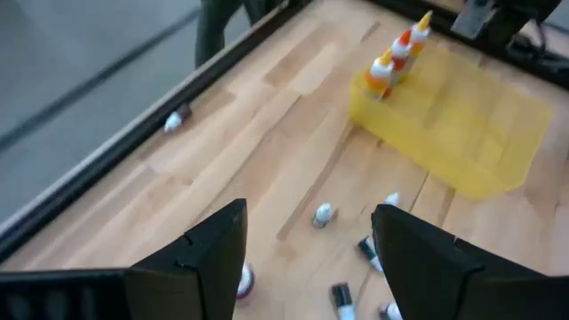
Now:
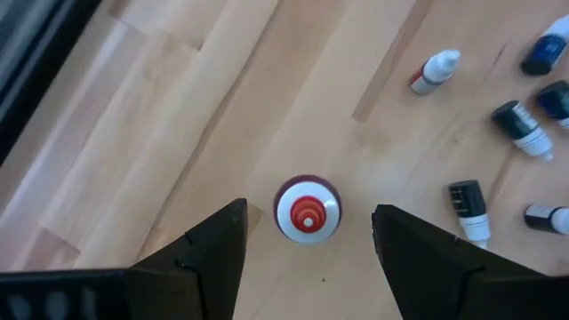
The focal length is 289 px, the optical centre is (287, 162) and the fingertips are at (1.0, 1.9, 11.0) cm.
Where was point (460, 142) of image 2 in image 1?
[340, 259]
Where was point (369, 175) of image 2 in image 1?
[284, 275]
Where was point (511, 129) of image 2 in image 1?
[367, 252]
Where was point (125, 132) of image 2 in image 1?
[125, 231]
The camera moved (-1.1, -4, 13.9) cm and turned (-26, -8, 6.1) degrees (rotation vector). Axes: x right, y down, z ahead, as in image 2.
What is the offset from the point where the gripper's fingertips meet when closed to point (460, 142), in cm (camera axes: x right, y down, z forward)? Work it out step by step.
Match in image 1: (340, 259)
Lens distortion: small
Without the rotation = (340, 259) rotated by (26, 8, -6.1) degrees = (384, 117)
Shift in x = 384 - 460 = -76 px
Pixels from centre = 384 - 287 = 97 px
Depth = (focal length * move right - pixels from centre * move ahead) / shift = (289 * (-1.1) - 97 * 13.9) / (-76) = (-317.9 - 1348.3) / (-76) = -1666.2 / (-76) = 21.9 cm
Right of the camera = (x - centre x) * depth / focal length = (460 - 287) * 21.9 / 289 = 13.1 cm
Down from the camera = (y - centre y) * depth / focal length = (142 - 162) * 21.9 / 289 = -1.5 cm
Offset = (right, down, depth) - fingertips = (13.1, -1.5, 21.9) - (1.0, 1.9, 11.0) = (12.1, -3.4, 10.9) cm
Between the fingers? no
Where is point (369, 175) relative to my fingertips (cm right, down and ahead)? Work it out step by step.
Match in image 1: (284, 275)
Lens distortion: small
Without the rotation = (284, 275) rotated by (26, 8, -6.1) degrees = (329, 137)
Shift in x = 329 - 369 = -40 px
Pixels from centre = 329 - 287 = 42 px
Depth = (focal length * move right - pixels from centre * move ahead) / shift = (289 * (-1.1) - 42 * 13.9) / (-40) = (-317.9 - 583.8) / (-40) = -901.7 / (-40) = 22.5 cm
Right of the camera = (x - centre x) * depth / focal length = (369 - 287) * 22.5 / 289 = 6.4 cm
Down from the camera = (y - centre y) * depth / focal length = (175 - 162) * 22.5 / 289 = 1.0 cm
Offset = (right, down, depth) - fingertips = (6.4, 1.0, 22.5) - (1.0, 1.9, 11.0) = (5.4, -0.9, 11.5) cm
Between the fingers? no
